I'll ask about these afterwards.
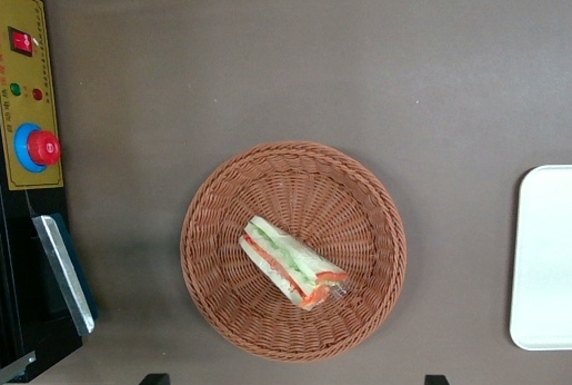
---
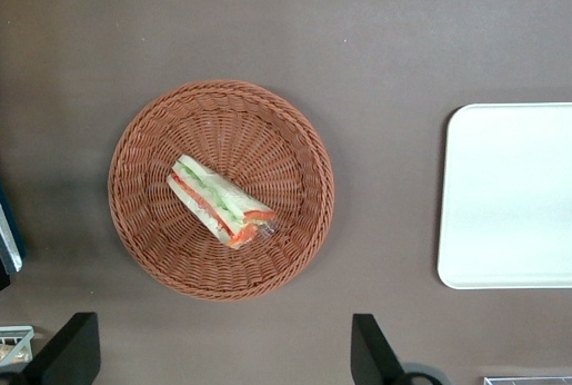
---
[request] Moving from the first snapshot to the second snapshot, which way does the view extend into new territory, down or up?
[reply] Down.
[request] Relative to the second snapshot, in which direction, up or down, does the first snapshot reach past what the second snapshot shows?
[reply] Up.
